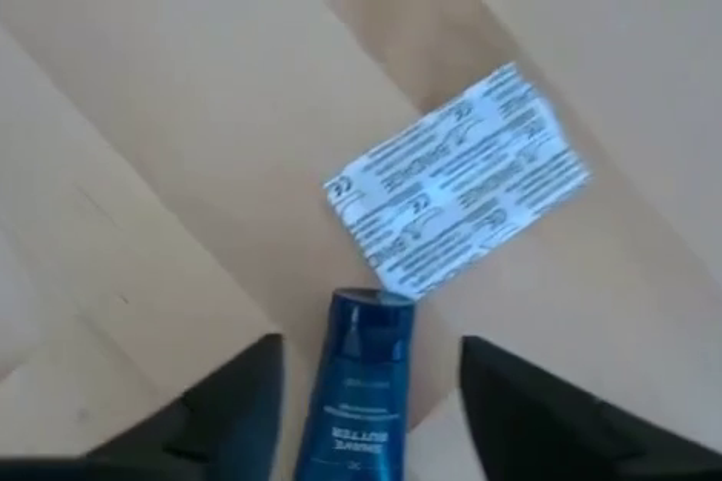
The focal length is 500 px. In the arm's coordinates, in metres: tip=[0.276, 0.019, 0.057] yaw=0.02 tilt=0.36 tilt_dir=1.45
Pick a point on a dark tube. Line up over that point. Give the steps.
Dark tube: pixel (355, 414)
Where the gripper would land: (353, 330)
Offset right in the image: about 0.000 m
Offset up in the image: about -0.025 m
Image right, in the arm's axes = (cos(yaw), sin(yaw)) = (cos(0.02), sin(0.02)) = (1.000, 0.020)
Image up, in the arm's axes = (-sin(yaw), cos(yaw)) = (-0.020, 1.000)
Move = offset right * image right + offset up * image up = 0.000 * (1.000, 0.020) + (-0.025) * (-0.020, 1.000) = (0.001, -0.025) m
Target = tip + move = (0.276, 0.019) + (0.001, -0.025) = (0.277, -0.006) m
Length of the move = sqrt(0.001^2 + (-0.025)^2) = 0.025 m
Already lined up (within 0.02 m)? 0.025 >= 0.02, so no
